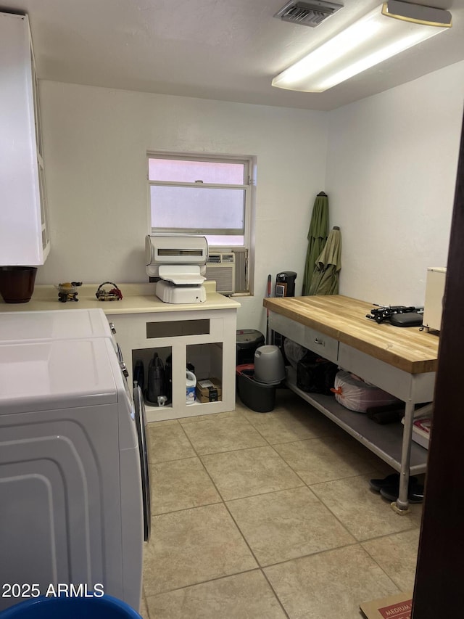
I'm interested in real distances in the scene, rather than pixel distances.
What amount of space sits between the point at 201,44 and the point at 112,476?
2308mm

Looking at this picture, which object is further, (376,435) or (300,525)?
(376,435)

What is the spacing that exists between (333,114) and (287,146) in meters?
0.51

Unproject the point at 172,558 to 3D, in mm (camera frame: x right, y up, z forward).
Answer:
(-264, -1096, 1960)

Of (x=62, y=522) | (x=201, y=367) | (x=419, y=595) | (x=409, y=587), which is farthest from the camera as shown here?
(x=201, y=367)

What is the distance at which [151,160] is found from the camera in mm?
3732

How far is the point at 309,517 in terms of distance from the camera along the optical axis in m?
2.25

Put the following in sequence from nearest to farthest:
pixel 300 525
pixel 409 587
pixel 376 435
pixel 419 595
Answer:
pixel 419 595 < pixel 409 587 < pixel 300 525 < pixel 376 435

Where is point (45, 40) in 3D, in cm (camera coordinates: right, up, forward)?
(-104, 150, 249)

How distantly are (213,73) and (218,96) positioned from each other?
1.90 ft

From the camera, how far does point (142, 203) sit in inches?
144

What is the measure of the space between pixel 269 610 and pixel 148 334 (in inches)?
97.8

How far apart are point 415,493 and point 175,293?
1.98 meters

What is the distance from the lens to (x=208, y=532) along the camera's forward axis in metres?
2.13

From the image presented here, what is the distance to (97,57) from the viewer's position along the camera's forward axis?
275cm

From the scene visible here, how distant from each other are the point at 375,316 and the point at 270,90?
1890 mm

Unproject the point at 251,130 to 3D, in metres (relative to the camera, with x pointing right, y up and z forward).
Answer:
(0.17, 1.55, 3.84)

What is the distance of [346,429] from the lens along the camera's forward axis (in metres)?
2.74

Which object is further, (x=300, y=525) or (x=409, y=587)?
(x=300, y=525)

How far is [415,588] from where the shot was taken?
0.72m

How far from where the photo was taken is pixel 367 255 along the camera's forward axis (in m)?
3.63

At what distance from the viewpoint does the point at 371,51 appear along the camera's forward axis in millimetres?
2393

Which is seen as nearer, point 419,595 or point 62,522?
point 419,595
